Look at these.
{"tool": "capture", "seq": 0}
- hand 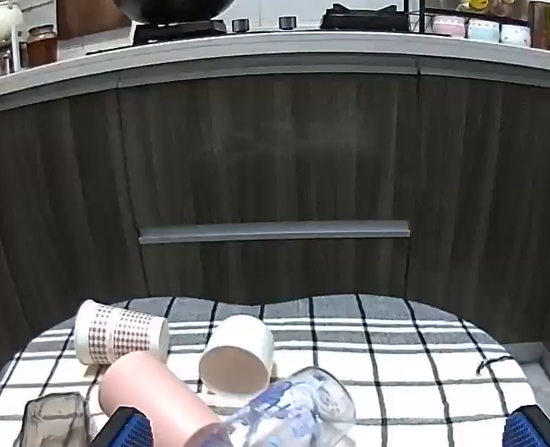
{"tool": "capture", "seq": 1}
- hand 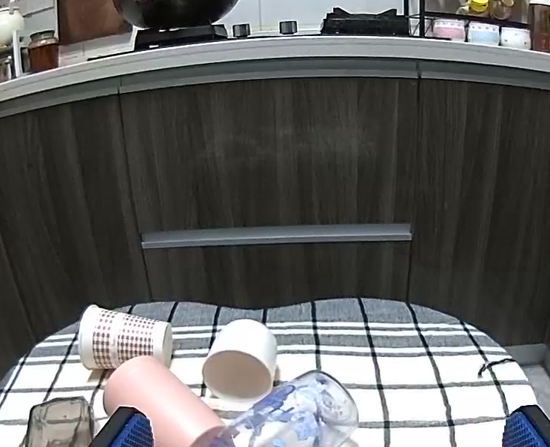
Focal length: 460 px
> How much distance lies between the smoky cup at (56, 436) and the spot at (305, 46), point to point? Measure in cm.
Approximately 73.8 centimetres.
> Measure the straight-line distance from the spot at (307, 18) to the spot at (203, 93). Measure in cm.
Approximately 63.4 centimetres.
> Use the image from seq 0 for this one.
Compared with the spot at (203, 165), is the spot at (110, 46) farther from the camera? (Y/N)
Y.
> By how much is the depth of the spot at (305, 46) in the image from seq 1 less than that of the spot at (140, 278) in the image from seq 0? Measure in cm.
21.8 centimetres.
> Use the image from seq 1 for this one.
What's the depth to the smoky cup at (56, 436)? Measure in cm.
Approximately 32.2 centimetres.
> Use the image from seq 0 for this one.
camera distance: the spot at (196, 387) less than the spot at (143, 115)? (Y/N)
Y.
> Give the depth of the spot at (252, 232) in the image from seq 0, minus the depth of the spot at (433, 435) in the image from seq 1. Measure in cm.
61.4 centimetres.
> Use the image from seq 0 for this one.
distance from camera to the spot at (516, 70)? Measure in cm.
Approximately 80.6 centimetres.
